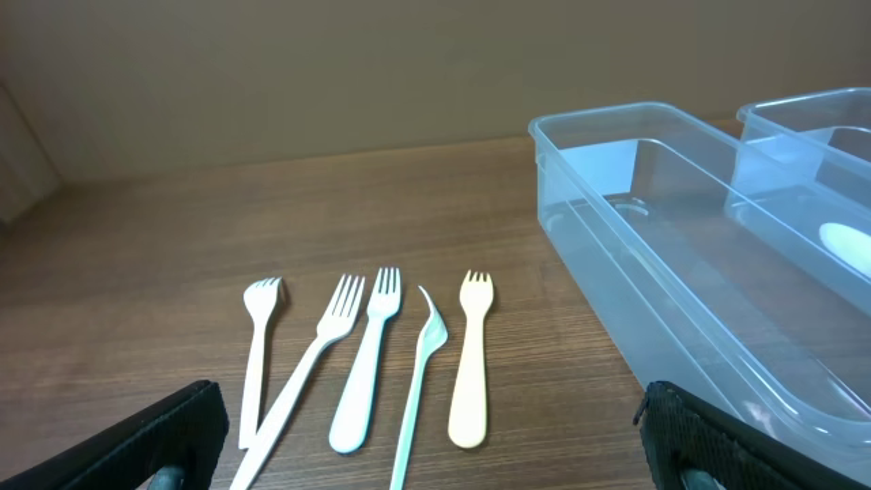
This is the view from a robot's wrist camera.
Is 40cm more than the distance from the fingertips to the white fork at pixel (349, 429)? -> yes
